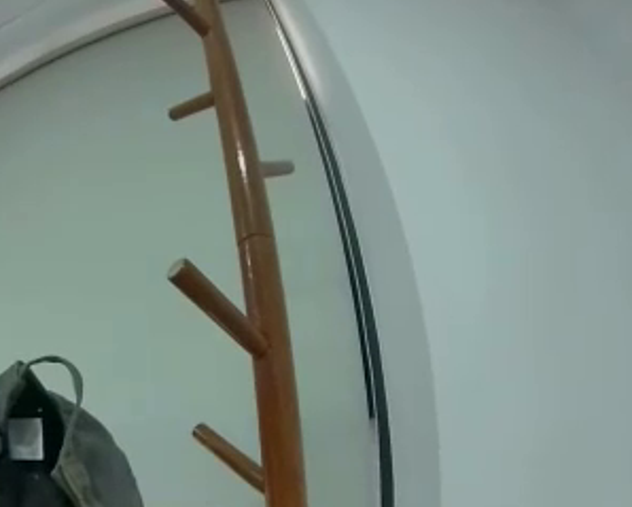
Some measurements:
**Question:** When you look at this picture and think about how far things are from the camera, which would you say is nearer, the spot at pixel (56, 321) or the stand near (253, 272)?
**Answer:** stand near (253, 272)

**Question:** Tell me whether the spot at pixel (37, 160) is closer to the camera than the spot at pixel (450, 310). (Y/N)
**Answer:** N.

**Question:** What's the distance from my viewpoint to the spot at pixel (329, 136) in cm?
**Answer:** 86.4

**Question:** closest to cam between the spot at pixel (56, 431) and the spot at pixel (223, 427)?
**Answer:** spot at pixel (56, 431)

